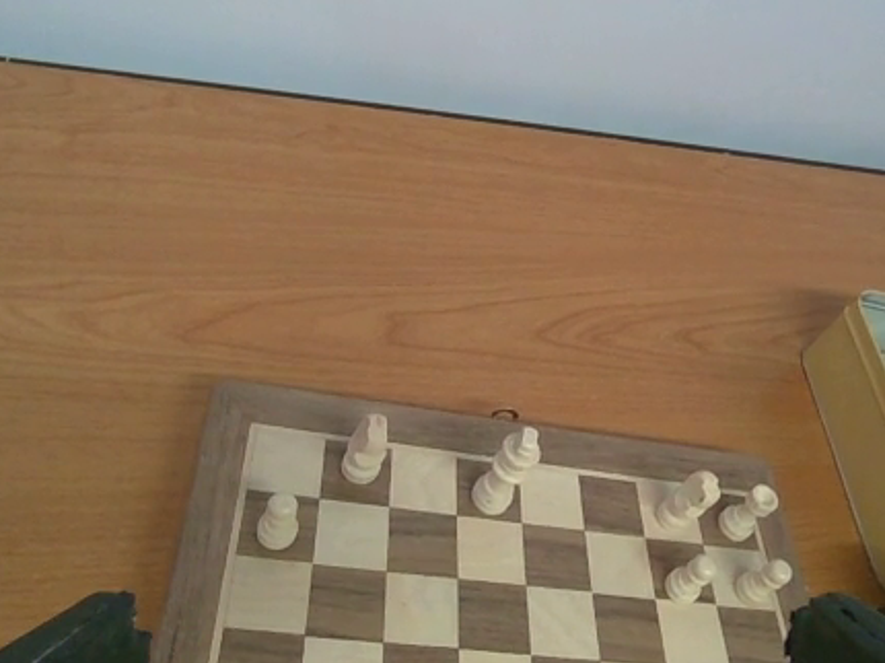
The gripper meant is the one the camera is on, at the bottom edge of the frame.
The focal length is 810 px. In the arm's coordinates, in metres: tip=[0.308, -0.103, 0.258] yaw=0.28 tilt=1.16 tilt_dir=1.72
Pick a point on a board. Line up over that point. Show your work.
Board: pixel (416, 612)
Where the gripper would land: below the picture
Error right in the picture ≈ 0.041 m
Error up in the picture ≈ 0.096 m
Picture right, in the arm's axes = (cos(yaw), sin(yaw)) = (cos(0.28), sin(0.28)) = (0.961, 0.276)
Picture up, in the arm's axes = (-sin(yaw), cos(yaw)) = (-0.276, 0.961)
Move = error right * picture right + error up * picture up = 0.041 * (0.961, 0.276) + 0.096 * (-0.276, 0.961) = (0.013, 0.104) m
Target = tip + move = (0.308, -0.103) + (0.013, 0.104) = (0.321, 0.001) m
Distance to move = sqrt(0.013^2 + 0.104^2) = 0.105 m
Lined up before the move (within 0.02 m)? 0.105 >= 0.02, so no
